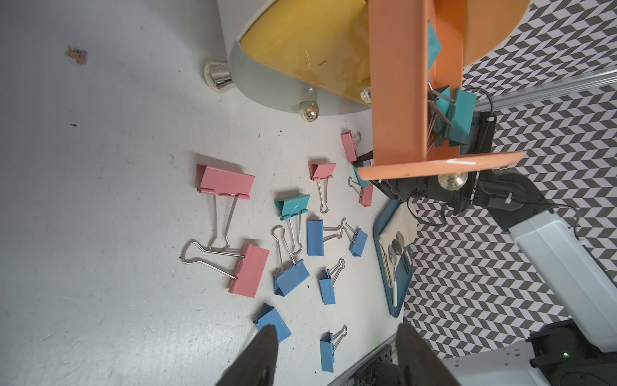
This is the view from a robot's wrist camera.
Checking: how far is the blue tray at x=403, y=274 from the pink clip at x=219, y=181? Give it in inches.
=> Approx. 26.6 in.
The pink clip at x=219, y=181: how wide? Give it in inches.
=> Approx. 1.0 in.
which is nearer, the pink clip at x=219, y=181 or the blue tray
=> The pink clip.
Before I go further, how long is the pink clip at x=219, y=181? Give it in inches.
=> Approx. 2.1 in.
